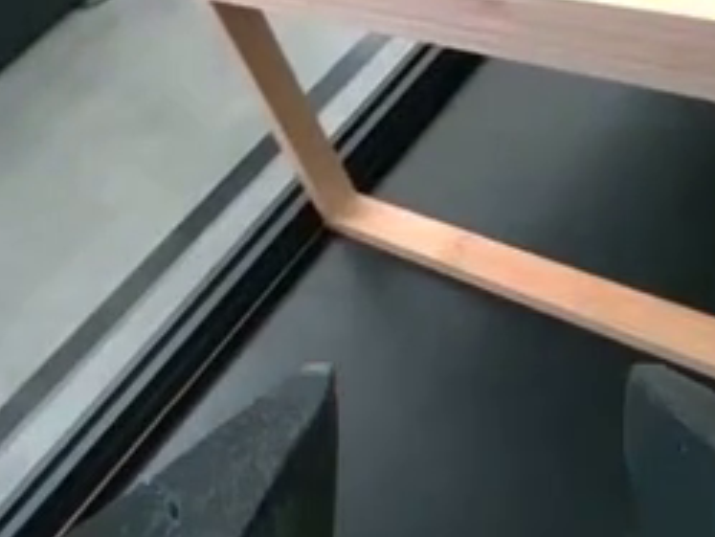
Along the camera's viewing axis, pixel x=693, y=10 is 22 cm out.
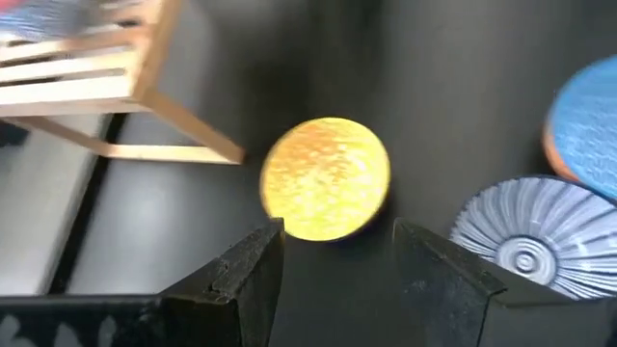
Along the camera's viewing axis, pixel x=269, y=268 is 8 cm out.
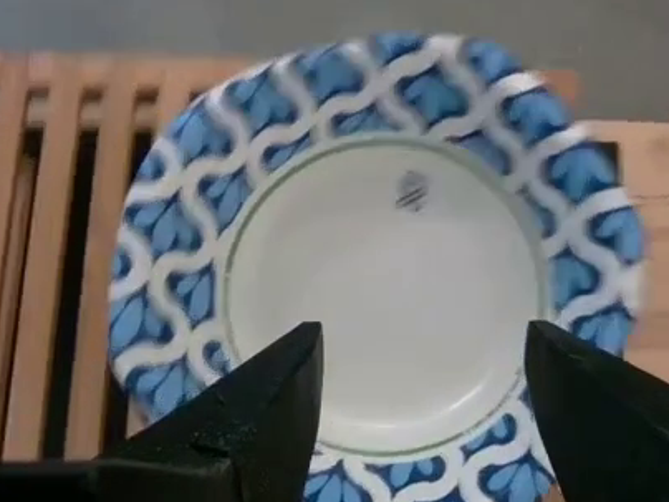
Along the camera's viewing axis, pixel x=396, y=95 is 21 cm out.
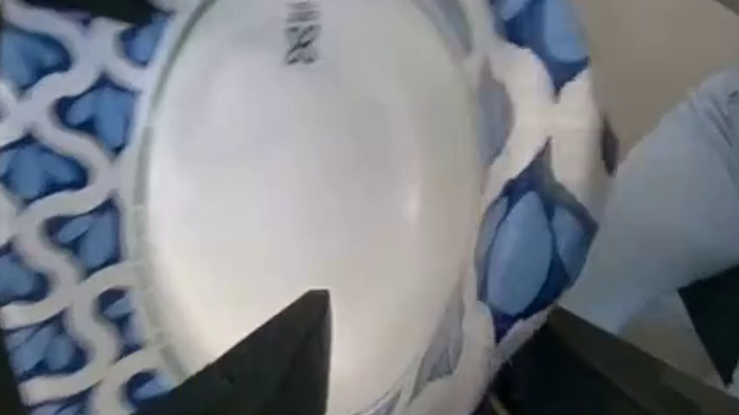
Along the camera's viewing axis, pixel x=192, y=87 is 17 cm out.
